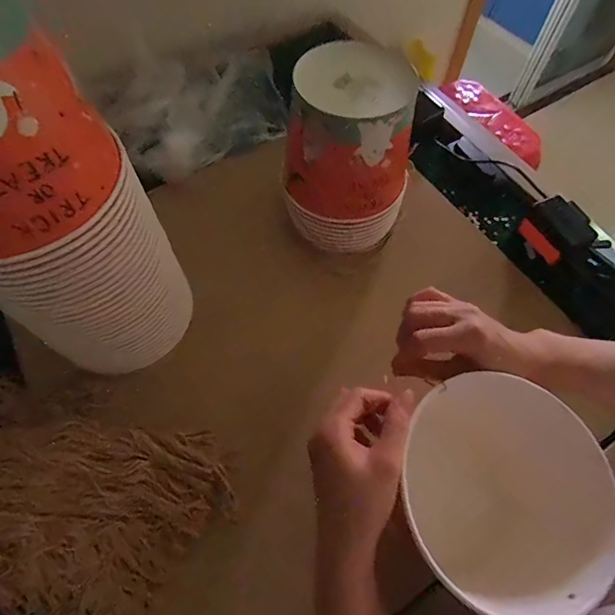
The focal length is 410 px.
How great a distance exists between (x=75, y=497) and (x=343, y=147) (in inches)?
16.49

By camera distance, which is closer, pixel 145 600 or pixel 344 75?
pixel 145 600

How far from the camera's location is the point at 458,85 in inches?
39.25

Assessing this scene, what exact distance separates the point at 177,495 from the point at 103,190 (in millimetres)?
283

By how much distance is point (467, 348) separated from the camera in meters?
0.323

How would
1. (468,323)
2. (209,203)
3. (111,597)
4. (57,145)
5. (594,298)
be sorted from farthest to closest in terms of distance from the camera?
(209,203) > (594,298) > (111,597) > (468,323) > (57,145)

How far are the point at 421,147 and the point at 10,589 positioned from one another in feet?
2.364

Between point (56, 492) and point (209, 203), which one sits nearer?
point (56, 492)

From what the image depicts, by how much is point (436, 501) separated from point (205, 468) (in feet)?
0.815

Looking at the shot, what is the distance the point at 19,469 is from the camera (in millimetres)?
359

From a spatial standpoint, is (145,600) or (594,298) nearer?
(145,600)

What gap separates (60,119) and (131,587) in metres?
0.378

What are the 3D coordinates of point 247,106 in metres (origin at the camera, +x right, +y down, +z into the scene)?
(-0.092, -0.308, 0.624)

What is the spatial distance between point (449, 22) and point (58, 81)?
54.95 inches

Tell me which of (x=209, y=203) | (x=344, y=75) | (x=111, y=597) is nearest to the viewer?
(x=111, y=597)

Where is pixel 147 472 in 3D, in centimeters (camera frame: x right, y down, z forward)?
(-15.2, 15.6, 38.6)

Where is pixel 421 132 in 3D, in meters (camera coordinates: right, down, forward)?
(0.179, -0.276, 0.643)

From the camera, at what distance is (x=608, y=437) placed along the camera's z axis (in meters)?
0.370

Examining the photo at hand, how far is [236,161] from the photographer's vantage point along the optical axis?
1.977ft

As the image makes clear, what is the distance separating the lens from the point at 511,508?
0.416 metres

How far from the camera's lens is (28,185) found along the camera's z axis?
0.817 feet

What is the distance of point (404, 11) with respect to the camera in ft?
4.336

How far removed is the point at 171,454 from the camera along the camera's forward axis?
399mm
